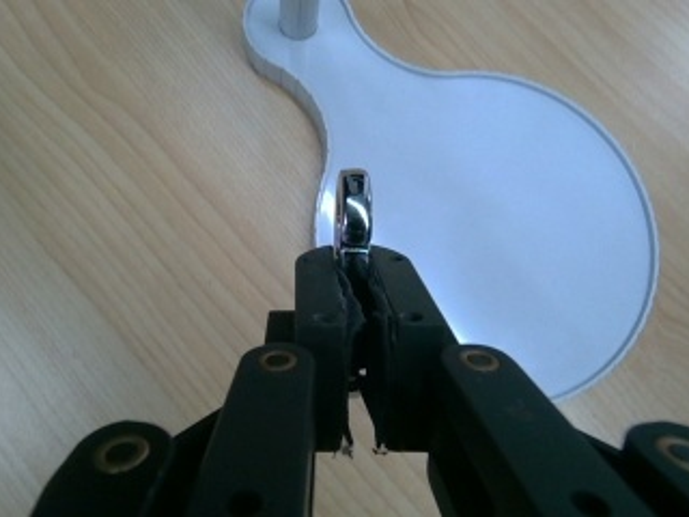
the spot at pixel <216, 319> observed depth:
222 millimeters
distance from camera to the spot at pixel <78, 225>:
223 millimeters
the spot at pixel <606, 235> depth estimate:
242 millimeters
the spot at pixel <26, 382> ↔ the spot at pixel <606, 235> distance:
288 millimeters
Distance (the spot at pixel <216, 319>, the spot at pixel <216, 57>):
141 millimeters
